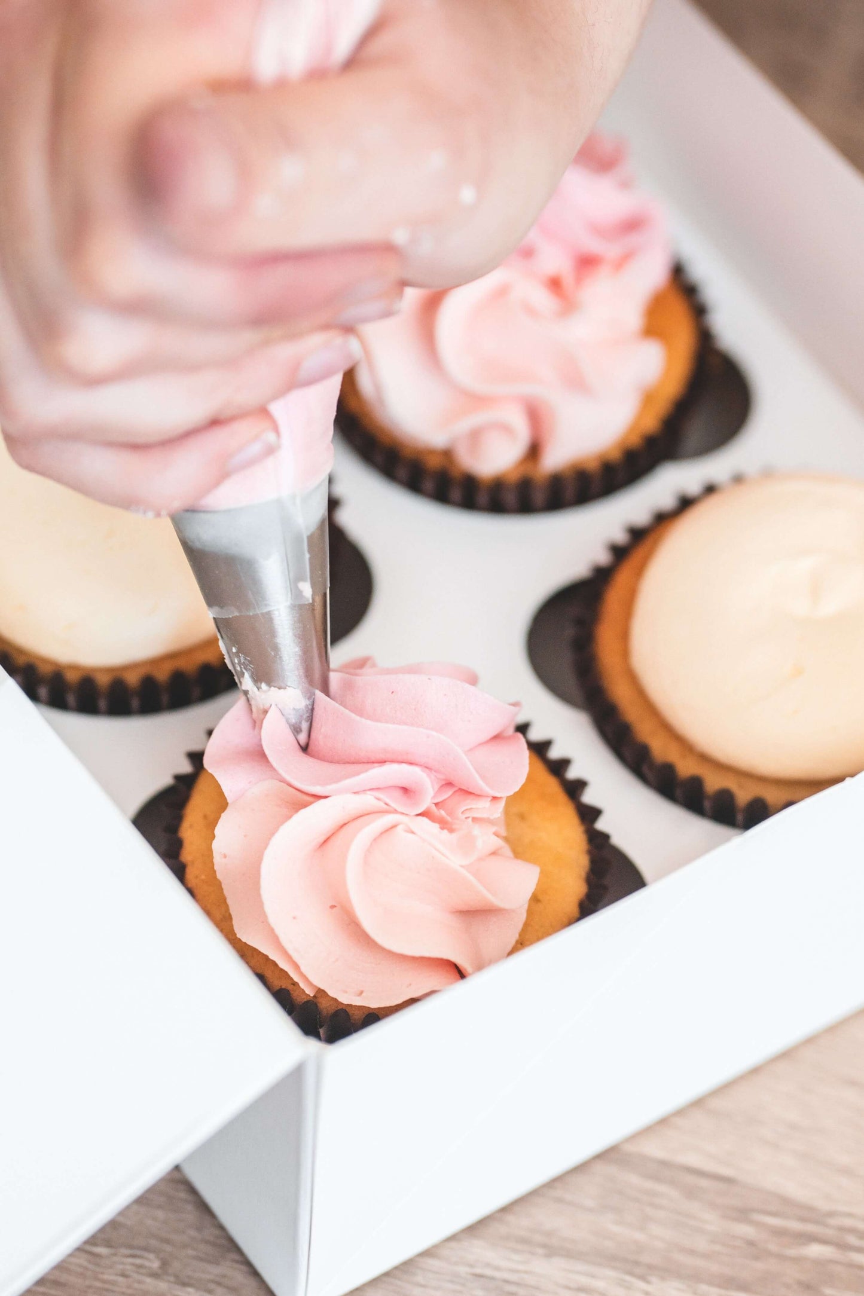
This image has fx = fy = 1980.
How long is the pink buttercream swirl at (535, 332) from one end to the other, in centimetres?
Looks like 6.5 cm.
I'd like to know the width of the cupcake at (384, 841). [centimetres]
That'd be about 6.4 cm.
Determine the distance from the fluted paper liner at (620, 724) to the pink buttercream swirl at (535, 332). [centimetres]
Around 8.2 cm, point to point.
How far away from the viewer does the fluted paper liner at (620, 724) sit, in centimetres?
Its depth is about 34.9 cm.
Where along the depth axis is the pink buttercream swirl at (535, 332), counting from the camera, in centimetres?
It's roughly 38.1 cm from the lens.
